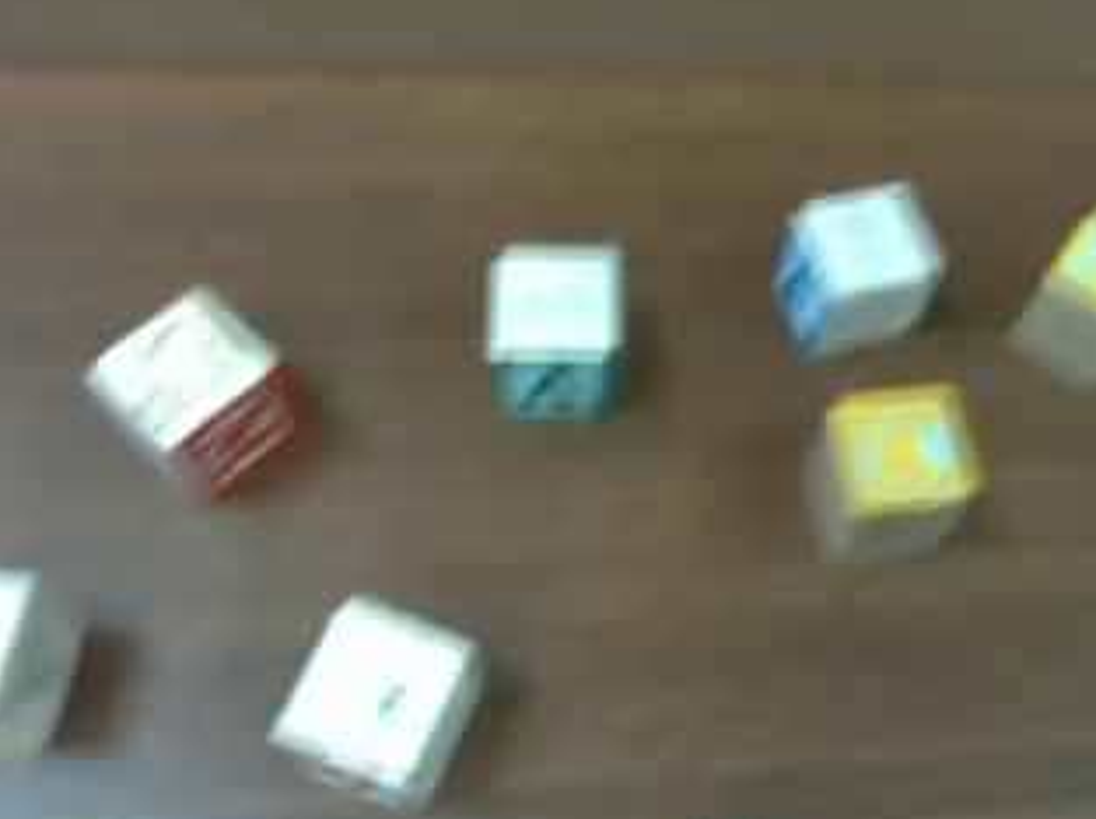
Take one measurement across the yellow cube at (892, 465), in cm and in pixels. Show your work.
Actual size ~ 4.1 cm
Endpoints: (885, 390), (901, 554)
Size in the image = sqrt((901 - 885)**2 + (554 - 390)**2) = 165 px
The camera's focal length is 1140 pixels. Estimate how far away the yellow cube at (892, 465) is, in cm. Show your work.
Distance = focal length * actual size / size in the image = 1140 * 4.1 / 165 = 28.3 cm
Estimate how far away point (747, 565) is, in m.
0.285
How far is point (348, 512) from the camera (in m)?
0.280
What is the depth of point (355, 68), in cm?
34.3
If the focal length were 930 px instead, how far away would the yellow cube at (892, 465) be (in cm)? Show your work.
Distance = focal length * actual size / size in the image = 930 * 4.1 / 165 = 23.1 cm
